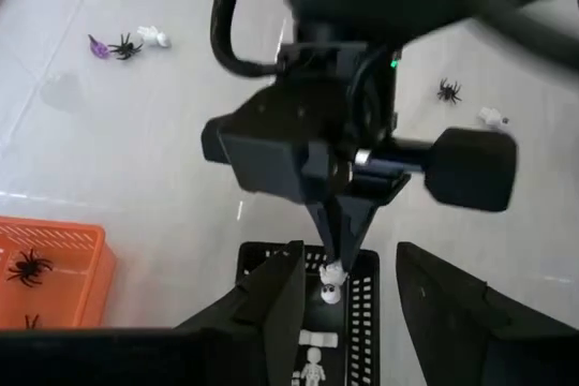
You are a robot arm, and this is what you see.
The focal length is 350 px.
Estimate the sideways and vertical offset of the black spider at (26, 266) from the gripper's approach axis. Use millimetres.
left by 259, then down by 99
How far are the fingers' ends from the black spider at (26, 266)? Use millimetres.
318
